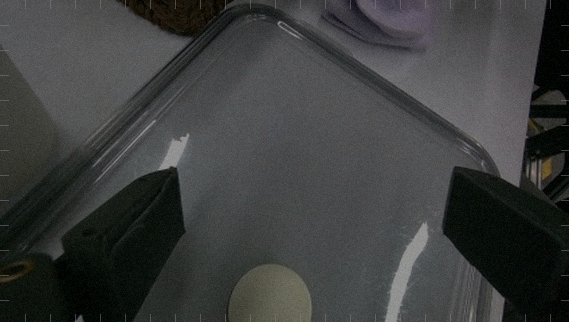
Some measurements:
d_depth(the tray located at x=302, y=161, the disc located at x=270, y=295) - 3 centimetres
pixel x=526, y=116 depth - 23 centimetres
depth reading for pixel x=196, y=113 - 15 centimetres
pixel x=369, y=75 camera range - 19 centimetres
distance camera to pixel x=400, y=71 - 20 centimetres
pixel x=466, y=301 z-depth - 15 centimetres
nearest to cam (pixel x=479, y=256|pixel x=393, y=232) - Pixel x=479, y=256
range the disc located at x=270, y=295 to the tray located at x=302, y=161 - 7 centimetres
